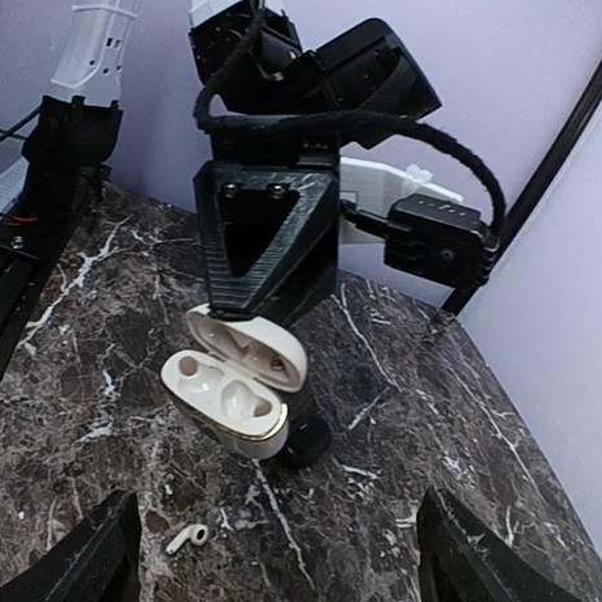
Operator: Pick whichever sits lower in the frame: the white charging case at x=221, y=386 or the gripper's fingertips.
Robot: the gripper's fingertips
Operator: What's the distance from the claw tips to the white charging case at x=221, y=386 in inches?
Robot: around 2.8in
